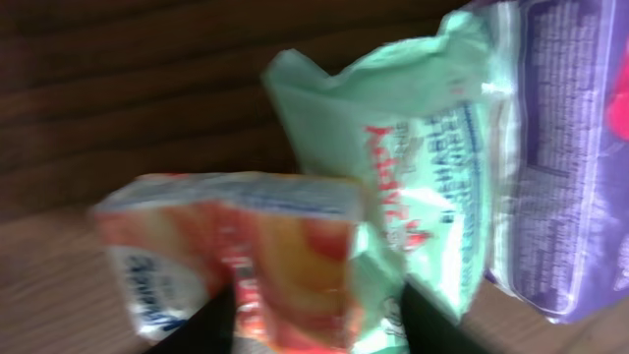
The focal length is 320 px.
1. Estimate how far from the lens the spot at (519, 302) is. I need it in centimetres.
Roughly 19.4 centimetres.
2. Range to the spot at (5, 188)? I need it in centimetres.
Roughly 9.1 centimetres.
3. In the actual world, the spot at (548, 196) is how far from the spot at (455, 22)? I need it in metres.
Roughly 0.063 metres.
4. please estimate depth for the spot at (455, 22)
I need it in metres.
Roughly 0.096 metres.
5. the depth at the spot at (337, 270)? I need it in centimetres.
Roughly 7.7 centimetres.
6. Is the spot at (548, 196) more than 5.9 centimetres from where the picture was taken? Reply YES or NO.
YES.
